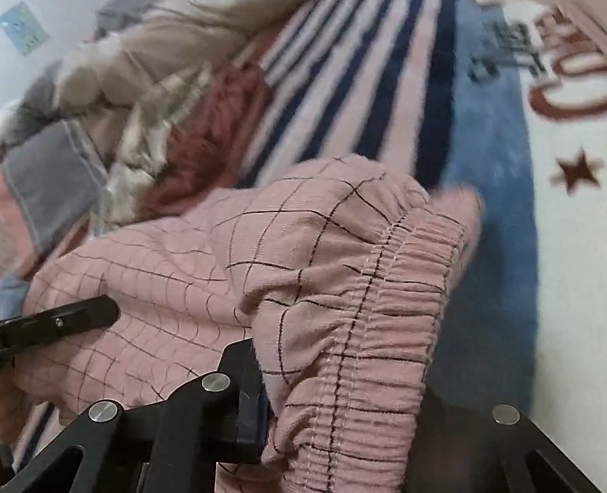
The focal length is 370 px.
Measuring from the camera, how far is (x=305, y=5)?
80.0cm

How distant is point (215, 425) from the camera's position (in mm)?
73

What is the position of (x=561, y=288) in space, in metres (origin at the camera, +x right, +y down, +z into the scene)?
(0.139, 0.025, 0.162)

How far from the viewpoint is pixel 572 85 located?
0.746 feet

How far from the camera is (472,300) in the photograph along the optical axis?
0.627ft

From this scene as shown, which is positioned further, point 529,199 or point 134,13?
point 134,13

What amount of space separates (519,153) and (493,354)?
14.9cm

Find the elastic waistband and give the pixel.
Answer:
(365, 352)

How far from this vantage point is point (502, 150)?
238 mm

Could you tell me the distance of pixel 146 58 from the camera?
2.069 feet

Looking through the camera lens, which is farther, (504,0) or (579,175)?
(504,0)

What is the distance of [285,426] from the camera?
0.08m

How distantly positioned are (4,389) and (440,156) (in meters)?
0.38

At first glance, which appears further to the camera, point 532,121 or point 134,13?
point 134,13

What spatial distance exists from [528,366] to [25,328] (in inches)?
10.64

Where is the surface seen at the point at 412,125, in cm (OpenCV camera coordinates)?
(10.0, -10.9, 31.2)

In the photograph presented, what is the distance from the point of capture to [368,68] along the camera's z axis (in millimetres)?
425

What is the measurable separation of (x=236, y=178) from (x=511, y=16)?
400 mm
